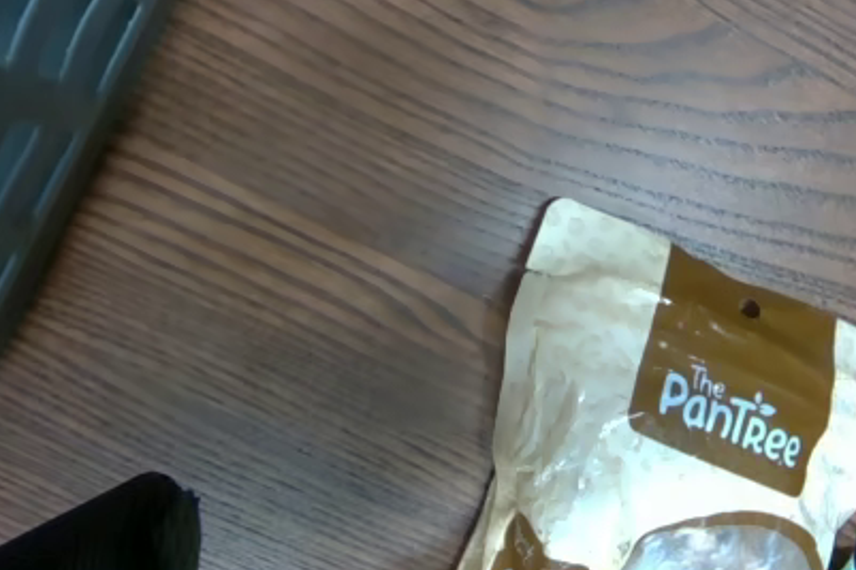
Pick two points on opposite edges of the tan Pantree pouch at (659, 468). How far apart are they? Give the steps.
Physical size ≈ 12.3 cm
Opposite edges: (497, 426), (846, 518)
Size in pixels = √((846 - 497)² + (518 - 426)²) = 361 px
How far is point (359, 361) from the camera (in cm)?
23.5
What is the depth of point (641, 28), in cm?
23.4
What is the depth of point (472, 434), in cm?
24.0
